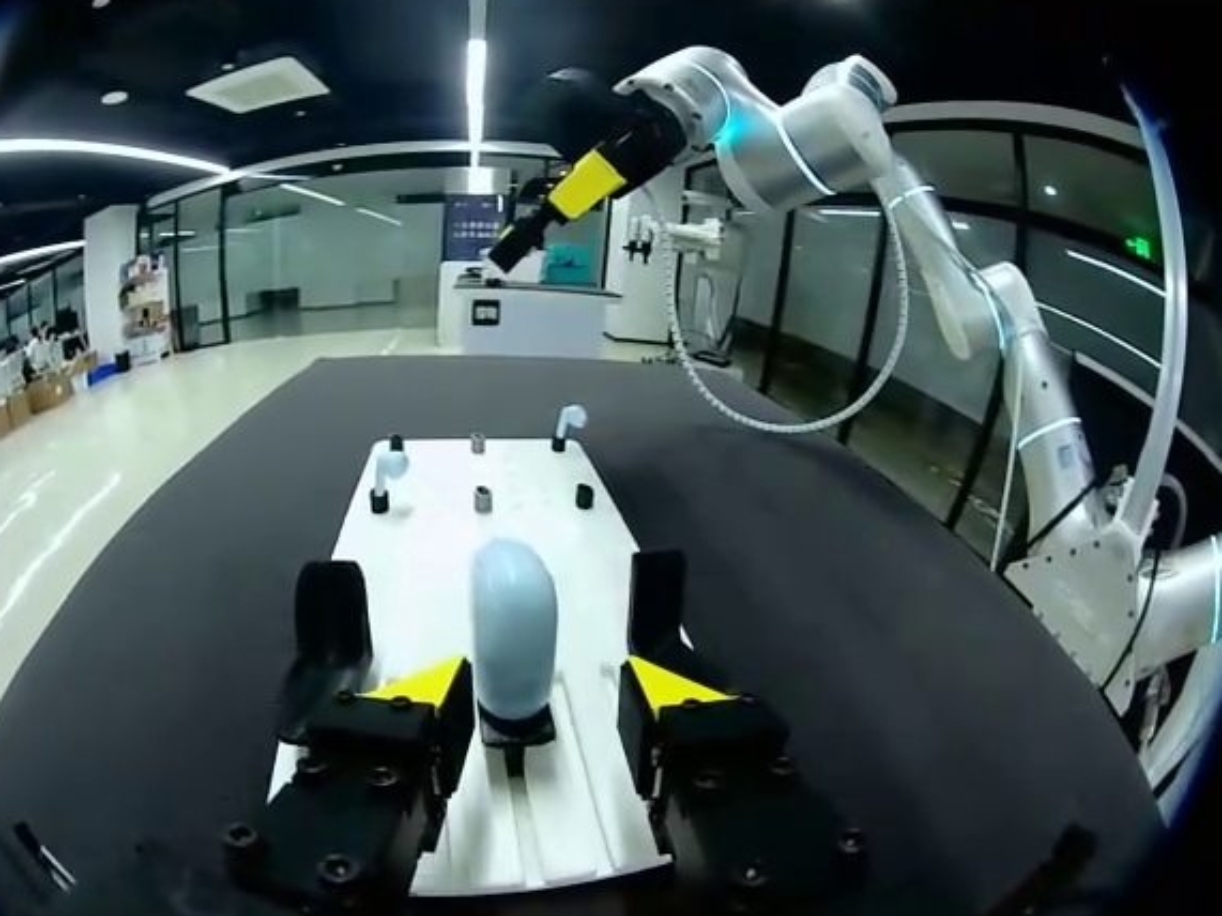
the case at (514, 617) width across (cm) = 2.0
